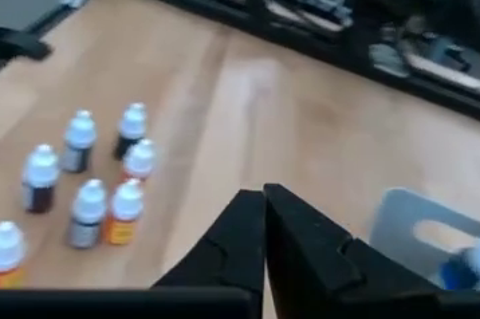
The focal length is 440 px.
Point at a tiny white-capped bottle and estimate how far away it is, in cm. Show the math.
Location: (40, 174)
Edges: (23, 178), (56, 178)
Size in pixels = 56 - 23 = 33 px
True size ≈ 1.9 cm
Distance from the camera = focal length · true size / size in pixels = 440 · 1.9 / 33 = 25.3 cm
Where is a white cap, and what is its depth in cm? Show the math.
Location: (6, 239)
Edges: (4, 221), (4, 270)
Size in pixels = 270 - 221 = 49 px
True size ≈ 2.4 cm
Distance from the camera = focal length · true size / size in pixels = 440 · 2.4 / 49 = 21.6 cm
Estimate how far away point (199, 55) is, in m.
0.514
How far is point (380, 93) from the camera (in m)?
0.596
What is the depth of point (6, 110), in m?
0.337
